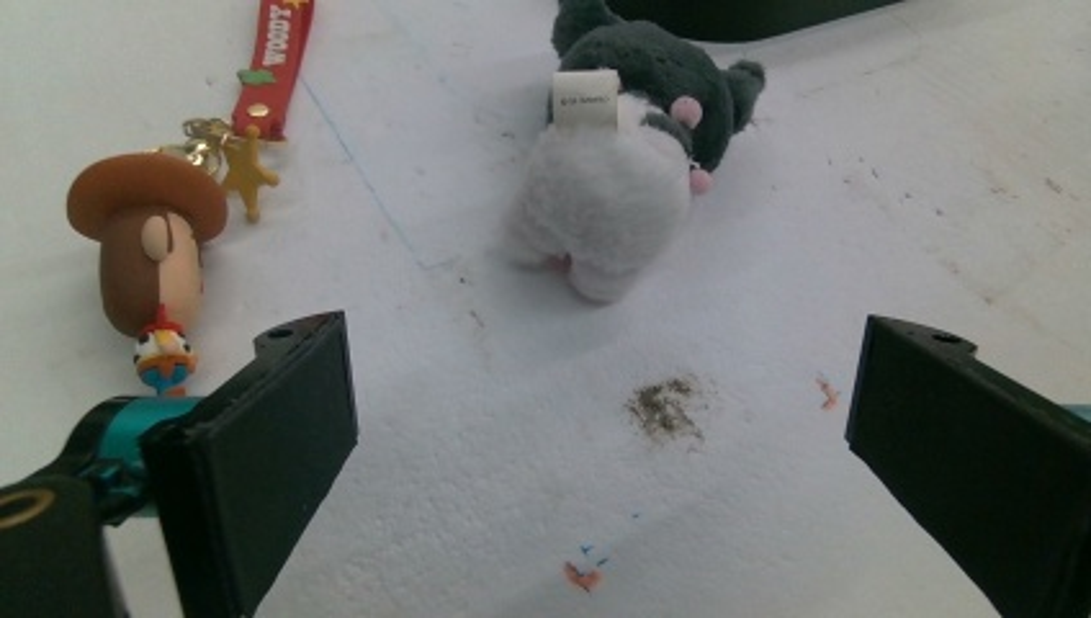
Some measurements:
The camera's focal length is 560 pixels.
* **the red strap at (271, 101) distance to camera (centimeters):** 21.1
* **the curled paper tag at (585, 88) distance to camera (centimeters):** 14.8
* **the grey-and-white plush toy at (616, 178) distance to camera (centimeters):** 14.7
